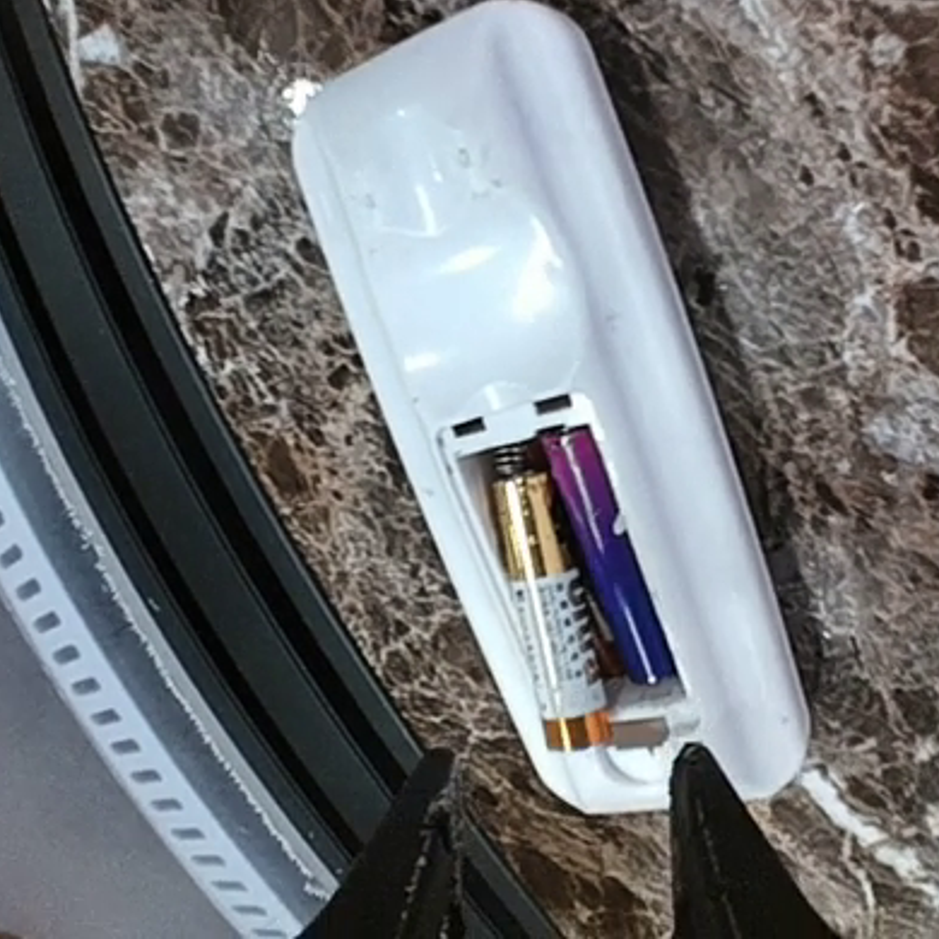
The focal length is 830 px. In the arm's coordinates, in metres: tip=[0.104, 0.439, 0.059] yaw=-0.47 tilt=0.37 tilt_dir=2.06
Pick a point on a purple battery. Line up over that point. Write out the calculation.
Purple battery: at (576, 468)
Spot straight below the gripper: (617, 673)
Gap right in the picture: about -0.007 m
Gap up in the picture: about 0.031 m
Picture right, in the arm's axes = (cos(yaw), sin(yaw)) = (cos(-0.47), sin(-0.47)) = (0.892, -0.453)
Picture up, in the arm's axes = (-sin(yaw), cos(yaw)) = (0.453, 0.892)
Move = gap right * picture right + gap up * picture up = -0.007 * (0.892, -0.453) + 0.031 * (0.453, 0.892) = (0.008, 0.031) m
Target = tip + move = (0.104, 0.439) + (0.008, 0.031) = (0.112, 0.470) m
Distance to move = sqrt(0.008^2 + 0.031^2) = 0.032 m
Lined up before the move (within 0.02 m)? 0.032 >= 0.02, so no
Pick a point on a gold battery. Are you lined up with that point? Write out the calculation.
Gold battery: at (540, 567)
Spot straight below the gripper: (617, 673)
Gap right in the picture: about -0.012 m
Gap up in the picture: about 0.016 m
Picture right, in the arm's axes = (cos(yaw), sin(yaw)) = (cos(-0.47), sin(-0.47)) = (0.892, -0.453)
Picture up, in the arm's axes = (-sin(yaw), cos(yaw)) = (0.453, 0.892)
Move = gap right * picture right + gap up * picture up = -0.012 * (0.892, -0.453) + 0.016 * (0.453, 0.892) = (-0.003, 0.020) m
Target = tip + move = (0.104, 0.439) + (-0.003, 0.020) = (0.101, 0.459) m
Distance to move = sqrt((-0.003)^2 + 0.020^2) = 0.02022 m
Lined up (within 0.02 m)? 0.02022 >= 0.02, so no
